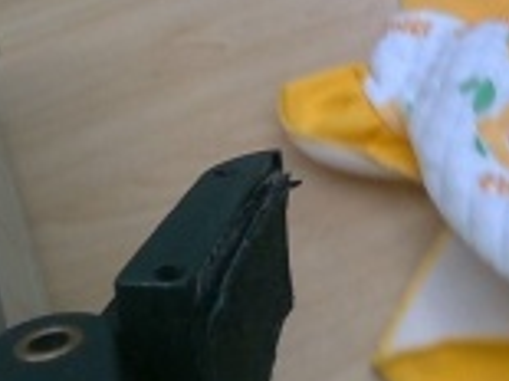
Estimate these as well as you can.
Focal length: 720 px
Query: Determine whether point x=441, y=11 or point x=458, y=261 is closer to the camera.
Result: point x=458, y=261
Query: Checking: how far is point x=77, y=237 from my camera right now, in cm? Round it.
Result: 26
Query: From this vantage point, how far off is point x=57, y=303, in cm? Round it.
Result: 25
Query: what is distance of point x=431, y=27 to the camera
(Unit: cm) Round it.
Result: 27
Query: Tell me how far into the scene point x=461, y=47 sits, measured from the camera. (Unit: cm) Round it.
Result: 25
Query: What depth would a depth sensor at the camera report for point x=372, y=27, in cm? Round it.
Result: 30
